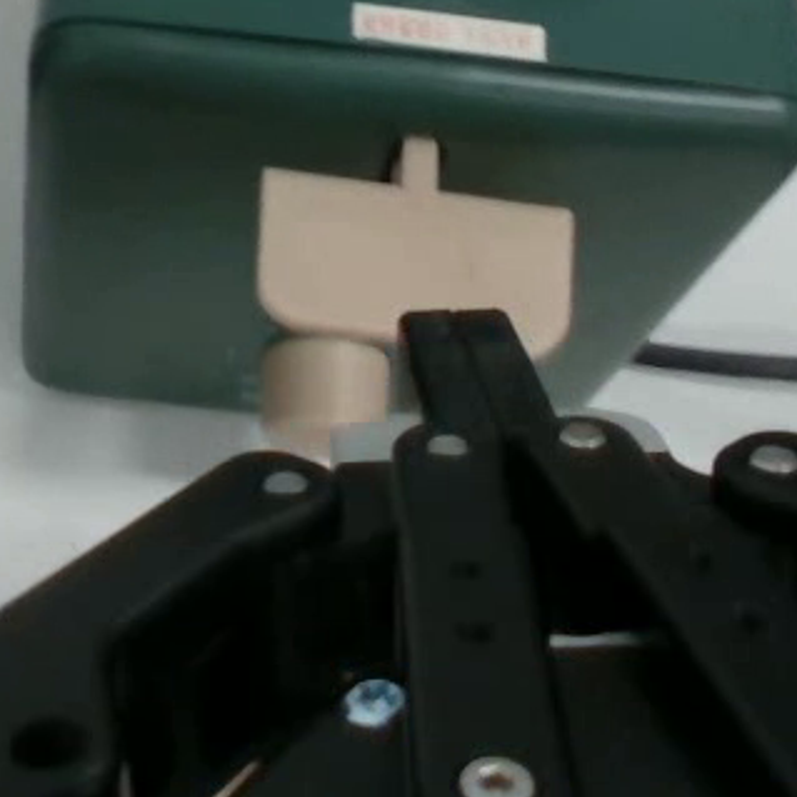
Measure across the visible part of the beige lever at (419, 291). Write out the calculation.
True size ≈ 5.1 cm
Opposite edges: (258, 299), (573, 285)
Size in pixels = sqrt((573 - 258)^2 + (299 - 285)^2) = 315 px
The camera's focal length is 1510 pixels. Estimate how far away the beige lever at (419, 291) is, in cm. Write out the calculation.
Distance from the camera = focal length * true size / size in pixels = 1510 * 5.1 / 315 = 24.4 cm
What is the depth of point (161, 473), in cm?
37.6
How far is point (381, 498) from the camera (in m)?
0.151
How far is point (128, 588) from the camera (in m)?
0.127
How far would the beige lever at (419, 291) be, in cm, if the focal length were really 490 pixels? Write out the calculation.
Distance from the camera = focal length * true size / size in pixels = 490 * 5.1 / 315 = 7.9 cm
